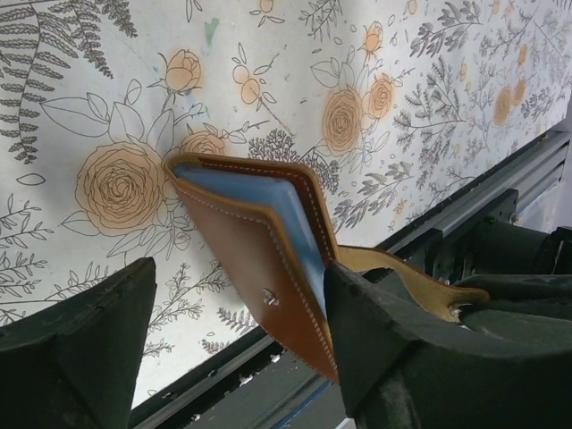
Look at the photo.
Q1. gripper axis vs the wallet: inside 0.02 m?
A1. No

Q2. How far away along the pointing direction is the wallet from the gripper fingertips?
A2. About 0.008 m

